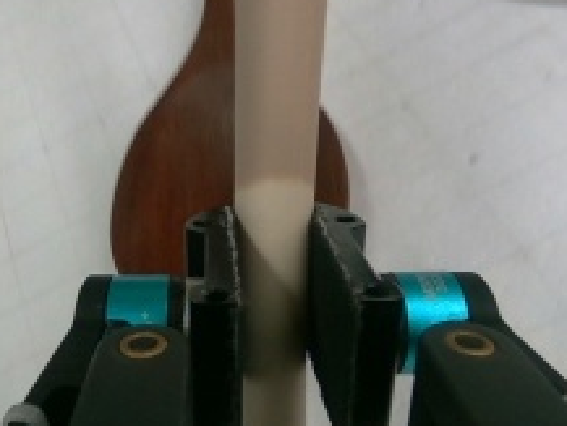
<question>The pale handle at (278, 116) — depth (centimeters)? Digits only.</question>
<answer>8.6</answer>
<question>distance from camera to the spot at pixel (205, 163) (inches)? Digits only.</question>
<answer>7.1</answer>
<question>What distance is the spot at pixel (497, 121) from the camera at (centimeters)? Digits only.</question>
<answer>17.7</answer>
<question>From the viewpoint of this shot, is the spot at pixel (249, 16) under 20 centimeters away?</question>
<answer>yes</answer>
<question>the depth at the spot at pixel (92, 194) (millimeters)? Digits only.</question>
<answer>197</answer>
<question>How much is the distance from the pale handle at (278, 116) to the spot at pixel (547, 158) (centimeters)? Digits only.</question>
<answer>11.1</answer>
